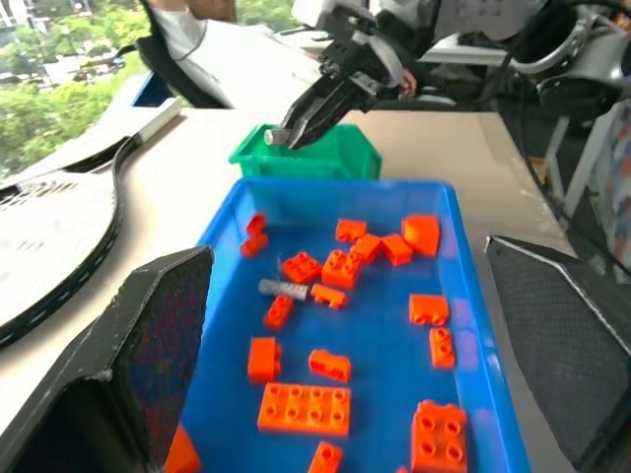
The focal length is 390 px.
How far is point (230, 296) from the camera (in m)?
0.350
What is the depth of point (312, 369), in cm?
28.4
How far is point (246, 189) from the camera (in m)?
0.407
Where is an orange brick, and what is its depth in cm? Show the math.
Location: (292, 408)
Edges: (262, 406), (349, 413)
Size in the image = sqrt((349 - 262)**2 + (413 - 406)**2) = 87 px
Actual size ~ 5.7 cm
Distance = focal length * actual size / size in the image = 390 * 5.7 / 87 = 25.6 cm
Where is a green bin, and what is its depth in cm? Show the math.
Location: (353, 160)
Edges: (236, 149), (378, 152)
Size in the image = sqrt((378 - 236)**2 + (152 - 149)**2) = 142 px
Actual size ~ 17.1 cm
Distance = focal length * actual size / size in the image = 390 * 17.1 / 142 = 47.0 cm
